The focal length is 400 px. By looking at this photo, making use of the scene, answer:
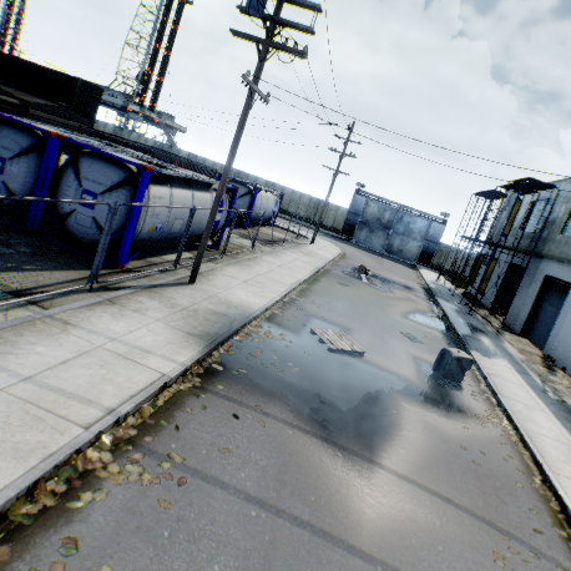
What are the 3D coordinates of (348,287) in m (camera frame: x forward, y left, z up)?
(21.06, -3.41, -0.04)

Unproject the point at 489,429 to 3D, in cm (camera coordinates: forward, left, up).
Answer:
(994, -515, -359)

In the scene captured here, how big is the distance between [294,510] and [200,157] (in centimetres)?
5098

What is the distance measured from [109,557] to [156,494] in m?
0.90

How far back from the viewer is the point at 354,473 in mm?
6806

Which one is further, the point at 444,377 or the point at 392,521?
the point at 444,377

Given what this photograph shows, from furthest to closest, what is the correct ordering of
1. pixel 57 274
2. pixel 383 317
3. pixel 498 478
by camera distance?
pixel 383 317
pixel 57 274
pixel 498 478

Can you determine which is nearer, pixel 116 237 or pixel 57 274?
pixel 57 274

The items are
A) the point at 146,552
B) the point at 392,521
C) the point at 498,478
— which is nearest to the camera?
the point at 146,552

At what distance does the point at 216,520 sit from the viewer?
521 cm

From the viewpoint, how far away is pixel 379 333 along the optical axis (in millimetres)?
14824

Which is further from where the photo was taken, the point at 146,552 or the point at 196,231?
the point at 196,231

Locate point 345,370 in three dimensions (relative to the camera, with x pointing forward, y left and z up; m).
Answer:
(10.61, -1.63, -2.20)

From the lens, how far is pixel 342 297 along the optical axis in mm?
18411

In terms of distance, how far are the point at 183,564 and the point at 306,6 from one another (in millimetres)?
12427

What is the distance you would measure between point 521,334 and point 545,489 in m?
17.4

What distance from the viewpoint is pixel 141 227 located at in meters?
12.1

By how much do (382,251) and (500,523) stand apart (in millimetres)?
42418

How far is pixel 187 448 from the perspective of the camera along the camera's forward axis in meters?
6.23

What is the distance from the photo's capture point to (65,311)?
8.58 m

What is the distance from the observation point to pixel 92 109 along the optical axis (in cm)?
3151

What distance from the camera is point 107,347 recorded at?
777 cm

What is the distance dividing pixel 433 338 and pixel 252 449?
39.8 ft
